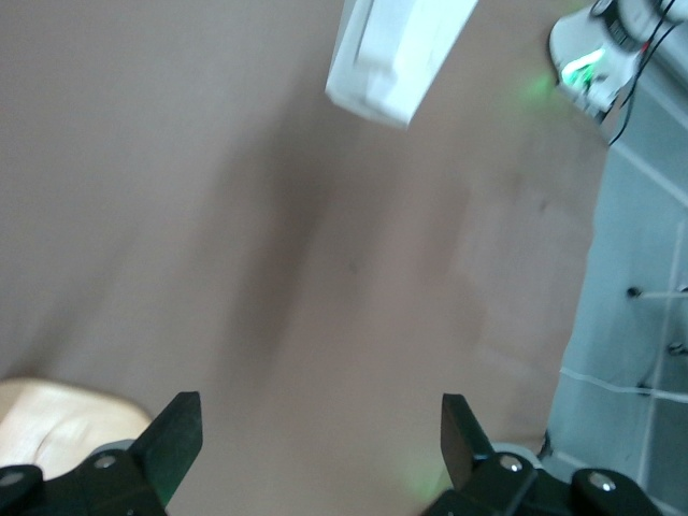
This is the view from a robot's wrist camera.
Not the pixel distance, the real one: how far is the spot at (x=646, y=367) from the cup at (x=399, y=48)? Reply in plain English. Close to 238.2 cm.
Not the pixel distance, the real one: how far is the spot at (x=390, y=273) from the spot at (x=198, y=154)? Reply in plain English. Close to 34.7 cm.
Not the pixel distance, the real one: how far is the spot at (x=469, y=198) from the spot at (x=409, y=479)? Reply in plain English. Close to 50.2 cm.
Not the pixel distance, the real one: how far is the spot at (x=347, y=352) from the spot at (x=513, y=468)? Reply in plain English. Close to 55.8 cm.
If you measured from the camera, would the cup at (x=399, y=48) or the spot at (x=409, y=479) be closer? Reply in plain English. Going with the cup at (x=399, y=48).
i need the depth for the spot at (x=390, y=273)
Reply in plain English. 69.4 cm from the camera.
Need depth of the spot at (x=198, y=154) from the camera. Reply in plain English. Roughly 58.2 cm.
